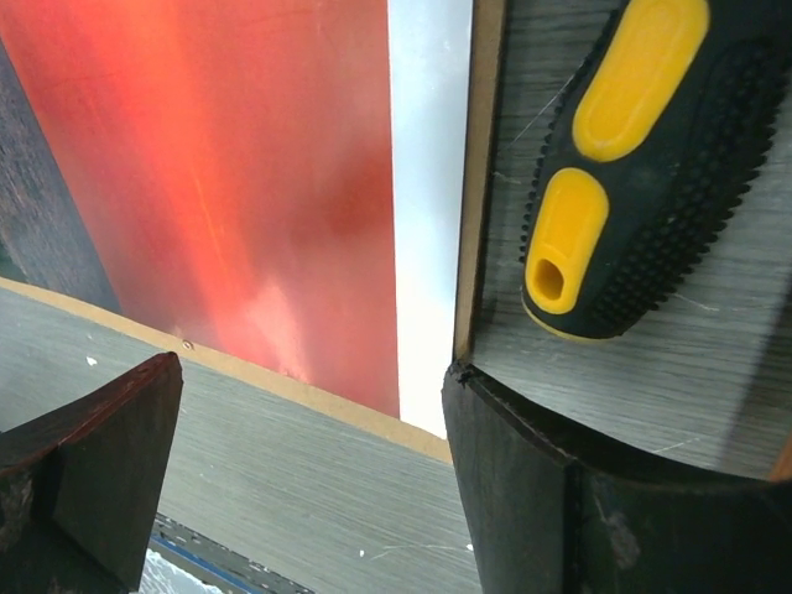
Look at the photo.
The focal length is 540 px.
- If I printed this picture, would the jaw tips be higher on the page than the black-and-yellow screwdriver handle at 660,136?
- No.
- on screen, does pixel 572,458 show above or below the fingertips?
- In the image, pixel 572,458 is below the fingertips.
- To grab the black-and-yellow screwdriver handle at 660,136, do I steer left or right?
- Right, I think.
